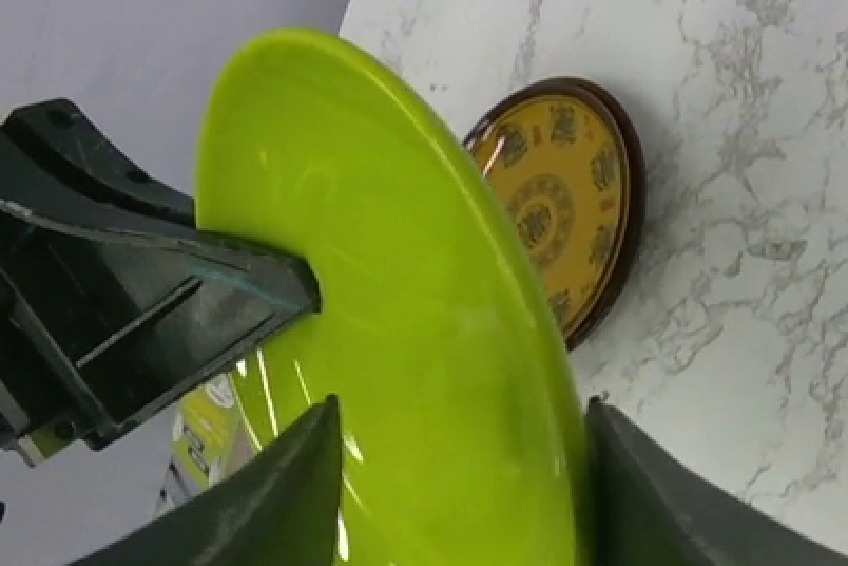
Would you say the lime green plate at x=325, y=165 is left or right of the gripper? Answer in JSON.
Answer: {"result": "left"}
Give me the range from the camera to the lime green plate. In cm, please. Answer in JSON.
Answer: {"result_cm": 18.6}
